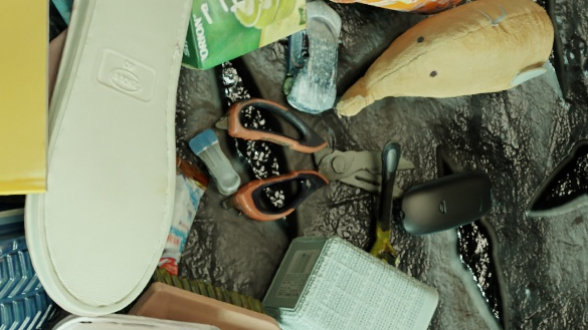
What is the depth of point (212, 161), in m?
0.752
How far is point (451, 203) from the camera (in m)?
0.887
